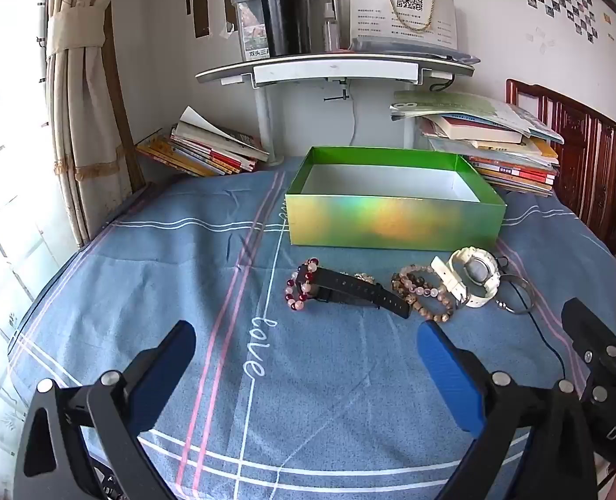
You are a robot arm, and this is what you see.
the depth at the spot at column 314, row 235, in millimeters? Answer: Close to 332 millimeters.
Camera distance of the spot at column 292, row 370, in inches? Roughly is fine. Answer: The depth is 8 inches.
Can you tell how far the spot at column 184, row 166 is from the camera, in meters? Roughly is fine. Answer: Somewhere near 0.56 meters.
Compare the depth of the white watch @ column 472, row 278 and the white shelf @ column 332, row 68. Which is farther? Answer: Looks like the white shelf.
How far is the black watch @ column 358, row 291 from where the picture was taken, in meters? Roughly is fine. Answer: The depth is 0.24 meters.
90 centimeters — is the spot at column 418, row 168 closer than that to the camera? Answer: yes
